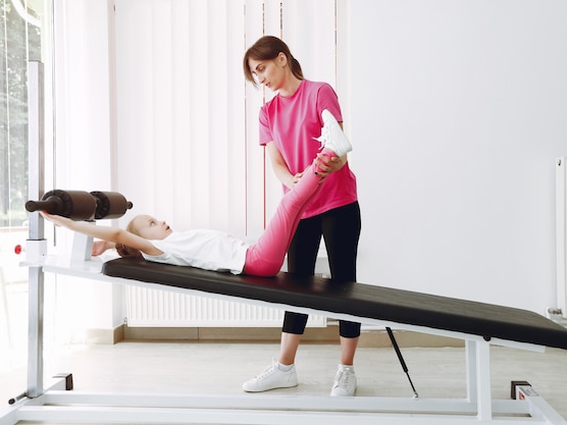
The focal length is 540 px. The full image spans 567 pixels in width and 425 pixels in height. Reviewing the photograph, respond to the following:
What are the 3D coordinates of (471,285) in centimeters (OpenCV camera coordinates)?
(99, 38, 283)

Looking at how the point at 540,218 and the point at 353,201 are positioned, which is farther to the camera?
the point at 540,218

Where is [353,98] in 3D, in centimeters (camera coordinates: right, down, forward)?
(37, -60, 286)

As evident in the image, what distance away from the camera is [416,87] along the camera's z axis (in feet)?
9.31

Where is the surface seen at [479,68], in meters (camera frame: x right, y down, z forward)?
(1.02, -0.75, 2.81)

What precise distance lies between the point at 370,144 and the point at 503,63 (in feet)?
2.62

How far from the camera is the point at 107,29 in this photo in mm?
2936

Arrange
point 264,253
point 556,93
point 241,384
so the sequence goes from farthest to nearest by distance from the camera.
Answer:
point 556,93
point 241,384
point 264,253

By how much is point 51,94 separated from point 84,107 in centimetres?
17

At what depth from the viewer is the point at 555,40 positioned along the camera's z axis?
277 cm

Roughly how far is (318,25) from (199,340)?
6.03 ft

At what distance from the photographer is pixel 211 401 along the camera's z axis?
1.89 m

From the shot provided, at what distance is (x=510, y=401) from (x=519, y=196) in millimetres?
1276

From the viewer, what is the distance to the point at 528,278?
2.81m

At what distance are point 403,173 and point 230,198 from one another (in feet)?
3.08

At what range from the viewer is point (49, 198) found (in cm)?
173

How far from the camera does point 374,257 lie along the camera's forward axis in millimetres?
2856

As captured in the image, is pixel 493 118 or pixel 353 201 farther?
pixel 493 118

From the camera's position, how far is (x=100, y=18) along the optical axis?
2.94 m

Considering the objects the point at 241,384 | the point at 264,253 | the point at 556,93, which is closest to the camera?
the point at 264,253

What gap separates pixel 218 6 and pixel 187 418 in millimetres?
2162

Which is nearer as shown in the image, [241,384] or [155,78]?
[241,384]

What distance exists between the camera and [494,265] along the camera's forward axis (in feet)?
9.26
